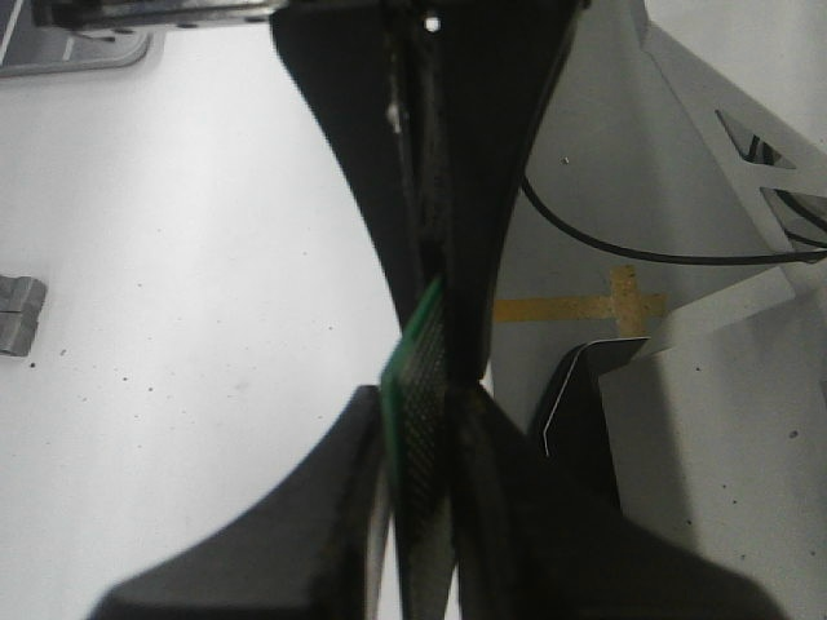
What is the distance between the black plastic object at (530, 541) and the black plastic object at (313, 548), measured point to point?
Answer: 2.3 cm
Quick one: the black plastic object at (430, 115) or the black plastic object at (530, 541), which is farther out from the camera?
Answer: the black plastic object at (430, 115)
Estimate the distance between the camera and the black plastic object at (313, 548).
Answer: 6.5 cm
